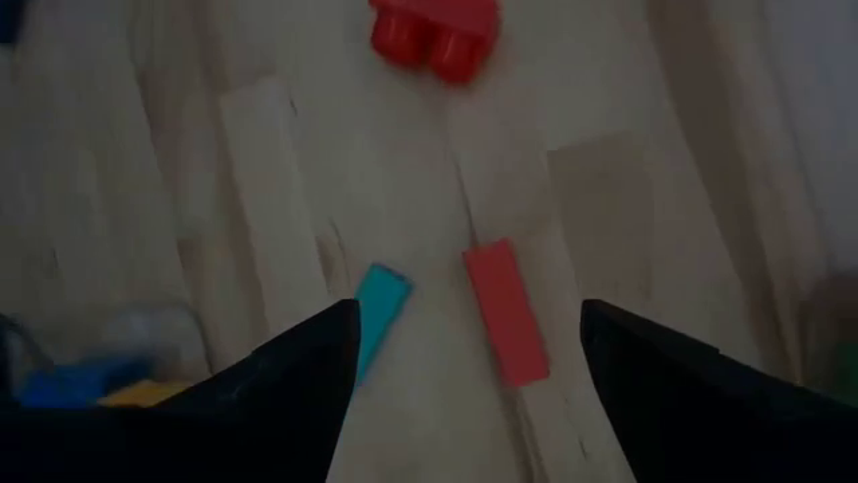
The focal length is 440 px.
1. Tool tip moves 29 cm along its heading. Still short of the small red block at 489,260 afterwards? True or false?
false
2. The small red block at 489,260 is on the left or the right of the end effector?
right
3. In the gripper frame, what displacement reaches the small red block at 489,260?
right: 1.9 cm, down: 3.4 cm and forward: 11.7 cm
